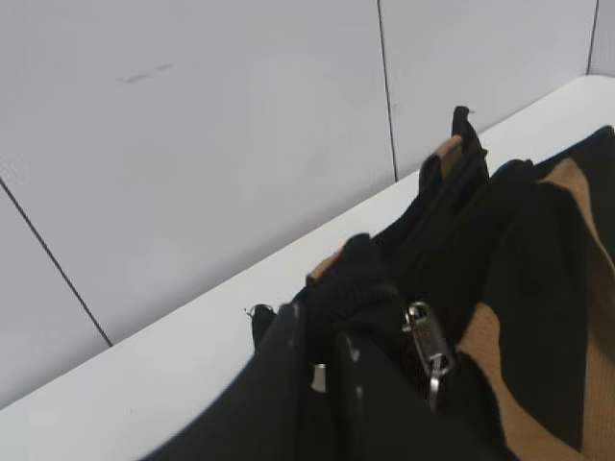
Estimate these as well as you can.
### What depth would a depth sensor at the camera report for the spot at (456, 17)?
~57.2 cm

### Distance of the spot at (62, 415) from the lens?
~41.4 cm

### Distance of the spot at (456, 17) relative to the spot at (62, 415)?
~58.9 cm

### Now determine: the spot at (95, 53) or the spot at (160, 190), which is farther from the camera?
The spot at (160, 190)

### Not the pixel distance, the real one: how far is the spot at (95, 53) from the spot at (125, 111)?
~5.1 cm

